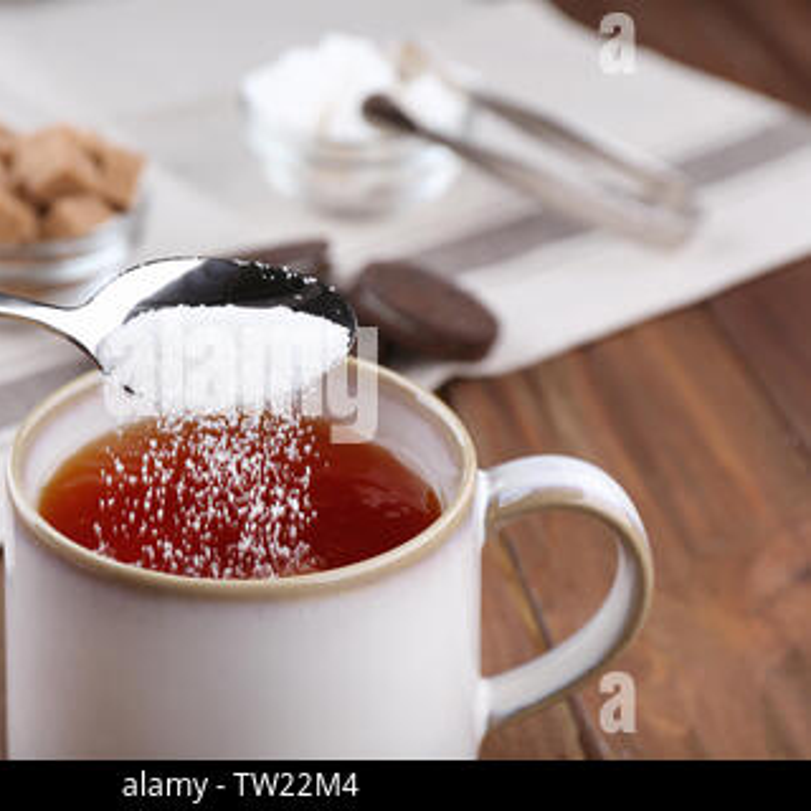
### The glass bowl near (16, 257) vs the white ceramic mug near (295, 632), which is nearer the lens? Reply in plain English.
The white ceramic mug is closest.

### depth from camera for the spot at (57, 589)
Answer in centimetres. Reply in plain English.
Depth: 44.8 cm.

### Okay, how far behind the mug rim near (242, 586) does the spot at (500, 46) sit in centimetres? Reply in plain English.
Approximately 37.7 cm.

### How far back from the lens is the dark chocolate piece near (424, 312) in centimetres? Reply in plain English.
It's about 62.5 cm away.

### In this picture, how far from the camera is the spot at (411, 688) in centimetres? Reply in plain English.
45.3 cm or so.

